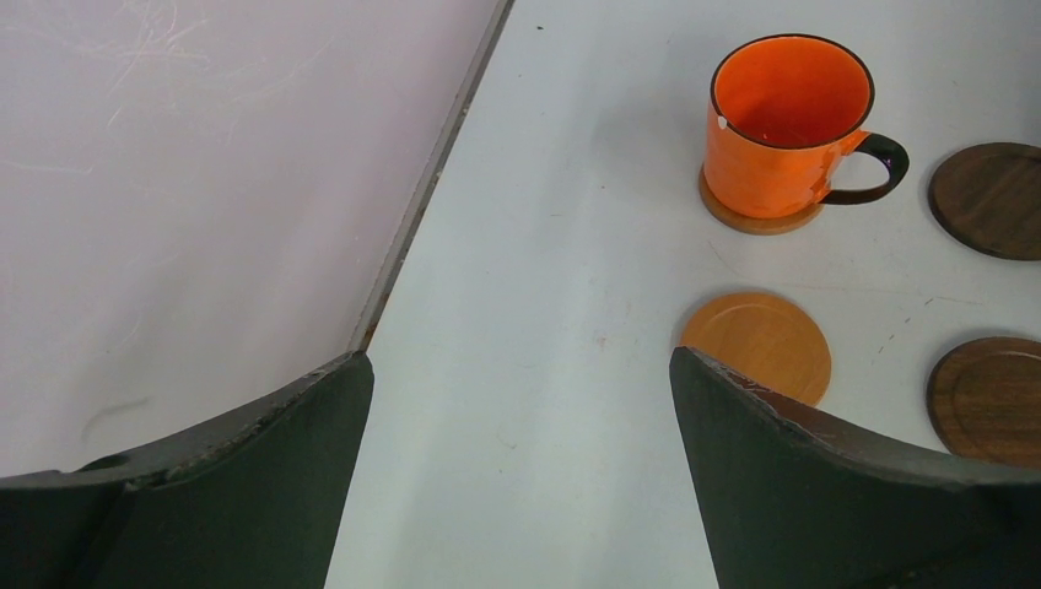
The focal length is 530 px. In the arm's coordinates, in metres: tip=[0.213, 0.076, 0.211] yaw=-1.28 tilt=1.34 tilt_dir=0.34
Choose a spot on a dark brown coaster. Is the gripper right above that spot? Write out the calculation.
Dark brown coaster: pixel (985, 187)
Where the gripper would land: (599, 470)
Error right in the picture ≈ 0.268 m
Error up in the picture ≈ 0.168 m
Picture right, in the arm's axes = (cos(yaw), sin(yaw)) = (cos(-1.28), sin(-1.28)) = (0.287, -0.958)
Picture up, in the arm's axes = (-sin(yaw), cos(yaw)) = (0.958, 0.287)
Move = error right * picture right + error up * picture up = 0.268 * (0.287, -0.958) + 0.168 * (0.958, 0.287) = (0.238, -0.209) m
New position = tip + move = (0.213, 0.076) + (0.238, -0.209) = (0.451, -0.133) m
Length of the move = sqrt(0.238^2 + (-0.209)^2) = 0.317 m
Lined up (within 0.02 m)? 0.317 >= 0.02, so no
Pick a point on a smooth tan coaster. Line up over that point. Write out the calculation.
Smooth tan coaster: pixel (749, 328)
Where the gripper would land: (599, 470)
Error right in the picture ≈ 0.103 m
Error up in the picture ≈ 0.083 m
Picture right, in the arm's axes = (cos(yaw), sin(yaw)) = (cos(-1.28), sin(-1.28)) = (0.287, -0.958)
Picture up, in the arm's axes = (-sin(yaw), cos(yaw)) = (0.958, 0.287)
Move = error right * picture right + error up * picture up = 0.103 * (0.287, -0.958) + 0.083 * (0.958, 0.287) = (0.109, -0.075) m
New position = tip + move = (0.213, 0.076) + (0.109, -0.075) = (0.322, 0.001) m
Length of the move = sqrt(0.109^2 + (-0.075)^2) = 0.132 m
Lined up already (within 0.02 m)? 0.132 >= 0.02, so no
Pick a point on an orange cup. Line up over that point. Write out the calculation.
Orange cup: pixel (793, 86)
Where the gripper would land: (599, 470)
Error right in the picture ≈ 0.150 m
Error up in the picture ≈ 0.225 m
Picture right, in the arm's axes = (cos(yaw), sin(yaw)) = (cos(-1.28), sin(-1.28)) = (0.287, -0.958)
Picture up, in the arm's axes = (-sin(yaw), cos(yaw)) = (0.958, 0.287)
Move = error right * picture right + error up * picture up = 0.150 * (0.287, -0.958) + 0.225 * (0.958, 0.287) = (0.259, -0.079) m
New position = tip + move = (0.213, 0.076) + (0.259, -0.079) = (0.472, -0.003) m
Length of the move = sqrt(0.259^2 + (-0.079)^2) = 0.271 m
Lined up already (within 0.02 m)? 0.271 >= 0.02, so no
